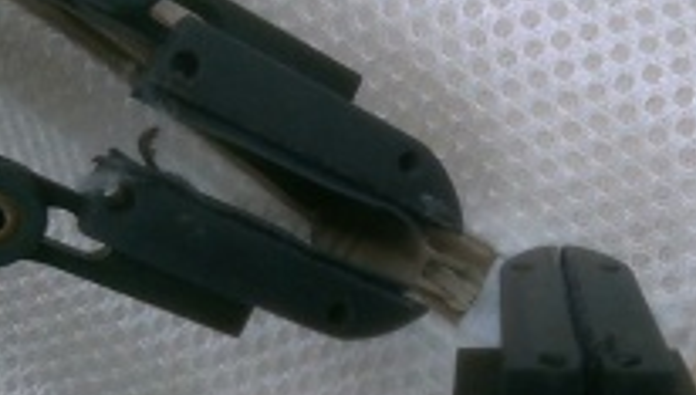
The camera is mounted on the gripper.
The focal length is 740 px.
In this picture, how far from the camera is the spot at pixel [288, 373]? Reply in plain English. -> The spot at pixel [288, 373] sits about 11.8 cm away.
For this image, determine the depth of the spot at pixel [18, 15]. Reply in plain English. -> Close to 14.9 cm.
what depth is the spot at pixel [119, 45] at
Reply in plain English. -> It's 10.4 cm away.
